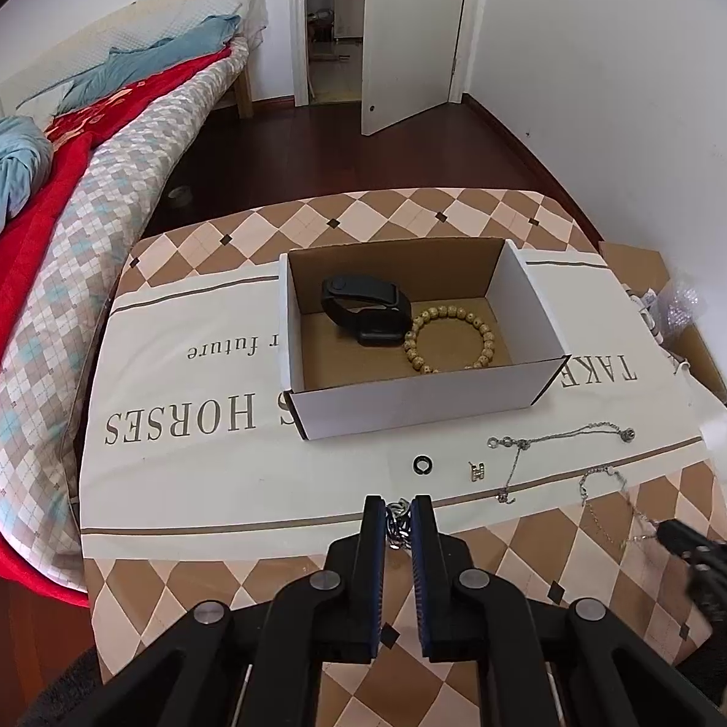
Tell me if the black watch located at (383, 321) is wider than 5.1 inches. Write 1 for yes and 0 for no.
0
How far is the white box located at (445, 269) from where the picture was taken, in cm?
Around 29.7 centimetres.
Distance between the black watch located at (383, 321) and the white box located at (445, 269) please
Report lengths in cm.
Around 7.1 centimetres.
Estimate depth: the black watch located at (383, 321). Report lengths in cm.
Around 28.4 centimetres.
